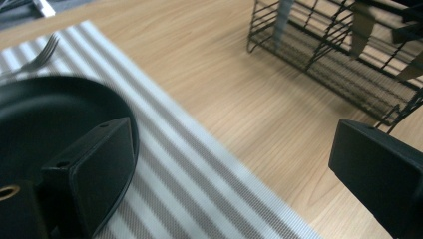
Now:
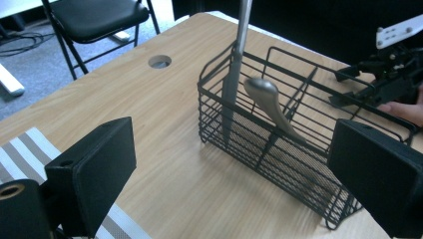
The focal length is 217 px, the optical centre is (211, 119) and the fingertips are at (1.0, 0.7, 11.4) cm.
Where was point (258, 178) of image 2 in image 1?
[305, 87]
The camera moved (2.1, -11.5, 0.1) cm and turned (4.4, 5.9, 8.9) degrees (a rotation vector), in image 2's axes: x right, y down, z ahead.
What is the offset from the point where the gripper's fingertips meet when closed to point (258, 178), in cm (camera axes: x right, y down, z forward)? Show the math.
Same point in image 1: (305, 87)
Lens distortion: small
Without the rotation = (305, 87) rotated by (-4.4, -5.9, -8.9) degrees = (274, 93)
Parallax in y = 93 − 178 = -85 px
Pixels from centre = 93 − 119 = -26 px
Depth = (focal length × move down − pixels from centre × move ahead) ÷ parallax = (217 × (-11.5) − (-26) × 0.1) ÷ (-85) = (-2495.5 − (-2.6)) ÷ (-85) = -2492.9 ÷ (-85) = 29.3 cm
Right of the camera = (x − centre x) × depth ÷ focal length = (258 − 211) × 29.3 ÷ 217 = 6.3 cm
Down from the camera = (y − centre y) × depth ÷ focal length = (178 − 119) × 29.3 ÷ 217 = 8.0 cm
Offset = (right, down, depth) − fingertips = (6.3, 8.0, 29.3) − (1.0, 0.7, 11.4) = (5.3, 7.3, 17.9) cm
Between the fingers? no
